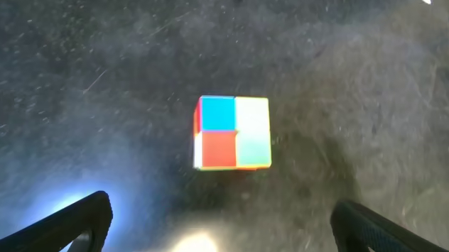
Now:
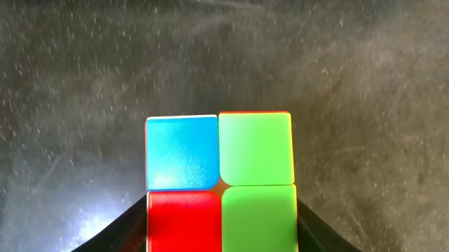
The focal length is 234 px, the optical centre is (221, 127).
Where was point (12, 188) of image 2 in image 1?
[68, 88]
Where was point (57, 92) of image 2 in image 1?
[108, 25]
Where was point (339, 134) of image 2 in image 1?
[316, 88]
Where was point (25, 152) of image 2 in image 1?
[79, 64]
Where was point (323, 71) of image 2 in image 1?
[309, 40]
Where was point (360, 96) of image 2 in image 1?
[335, 63]
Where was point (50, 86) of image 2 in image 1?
[103, 20]
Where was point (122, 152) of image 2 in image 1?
[152, 75]
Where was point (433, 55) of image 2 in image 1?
[393, 43]
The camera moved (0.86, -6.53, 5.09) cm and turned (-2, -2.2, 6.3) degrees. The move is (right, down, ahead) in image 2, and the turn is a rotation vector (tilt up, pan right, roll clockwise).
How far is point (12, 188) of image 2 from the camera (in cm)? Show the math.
Match in image 1: (68, 88)
Lens distortion: small
Without the rotation = (68, 88) rotated by (2, 2.2, -6.3) degrees = (76, 97)
Shift in y = 97 - 188 = -91 px
Pixels from centre = 97 - 127 = -30 px
Depth = (focal length * move down - pixels from centre * move ahead) / shift = (234 * (-6.53) - (-30) * 5.09) / (-91) = (-1528.02 - (-152.7)) / (-91) = -1375.32 / (-91) = 15.1 cm
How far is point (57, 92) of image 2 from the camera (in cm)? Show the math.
Match in image 1: (108, 25)
Lens distortion: small
Without the rotation = (108, 25) rotated by (2, 2.2, -6.3) degrees = (106, 30)
Shift in y = 30 - 92 = -62 px
Pixels from centre = 30 - 127 = -97 px
Depth = (focal length * move down - pixels from centre * move ahead) / shift = (234 * (-6.53) - (-97) * 5.09) / (-62) = (-1528.02 - (-493.73)) / (-62) = -1034.29 / (-62) = 16.7 cm
